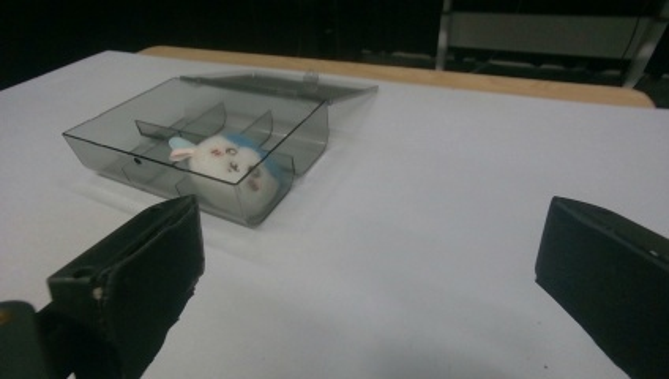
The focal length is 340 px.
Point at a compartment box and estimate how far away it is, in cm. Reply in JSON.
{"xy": [215, 138], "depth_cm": 25.1}
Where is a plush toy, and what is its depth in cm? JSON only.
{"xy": [226, 157], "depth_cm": 23.8}
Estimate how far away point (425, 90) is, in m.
0.395
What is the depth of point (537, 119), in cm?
33.1
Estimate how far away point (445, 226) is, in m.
0.231
